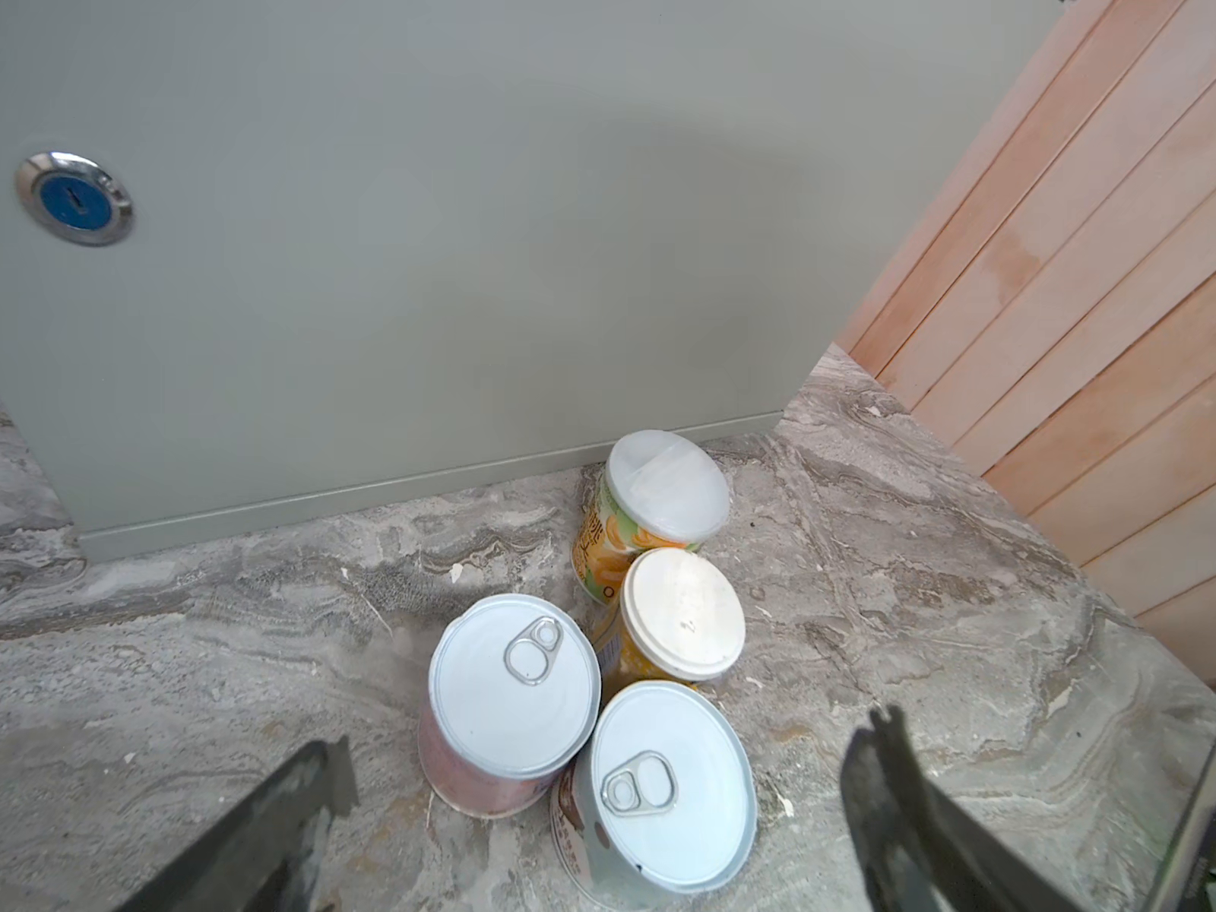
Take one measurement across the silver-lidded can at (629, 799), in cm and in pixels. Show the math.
Real size: about 9.3 cm
Edge pixels: (551, 824), (748, 763)
Apparent size = sqrt((748 - 551)^2 + (824 - 763)^2) = 206 px
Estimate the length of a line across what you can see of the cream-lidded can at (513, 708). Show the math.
Real size: about 7.1 cm
Edge pixels: (427, 693), (594, 722)
Apparent size = sqrt((594 - 427)^2 + (722 - 693)^2) = 169 px
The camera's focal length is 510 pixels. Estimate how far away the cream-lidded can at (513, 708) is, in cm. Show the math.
Distance from the camera = focal length * real size / apparent size = 510 * 7.1 / 169 = 21.4 cm
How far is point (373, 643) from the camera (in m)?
0.273
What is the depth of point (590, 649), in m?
0.240
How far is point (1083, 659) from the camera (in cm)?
44.6
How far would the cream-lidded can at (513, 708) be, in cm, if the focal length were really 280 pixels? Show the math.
Distance from the camera = focal length * real size / apparent size = 280 * 7.1 / 169 = 11.8 cm
